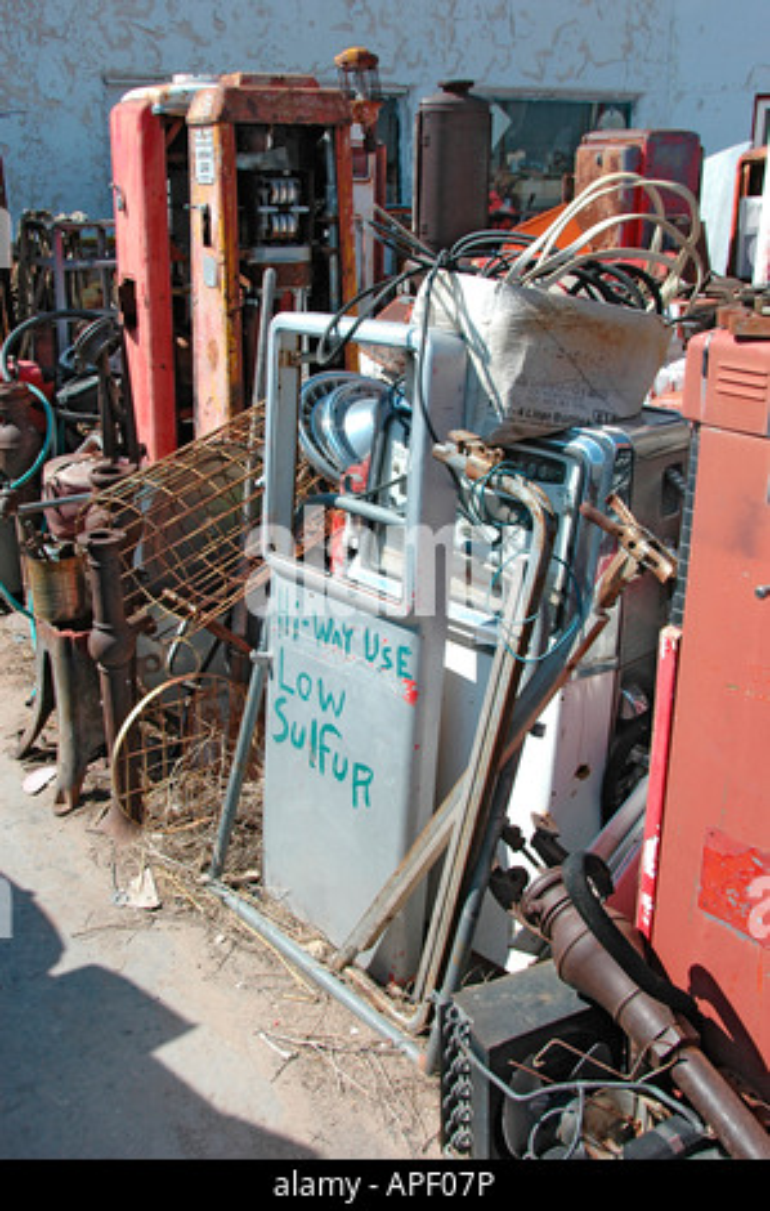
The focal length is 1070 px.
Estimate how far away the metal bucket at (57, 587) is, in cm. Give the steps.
Endpoints: (61, 557), (61, 627)
True size ≈ 27.9 cm
Size in the image = 627 − 557 = 70 px
Depth = focal length × true size ÷ size in the image = 1070 × 27.9 ÷ 70 = 426.5 cm
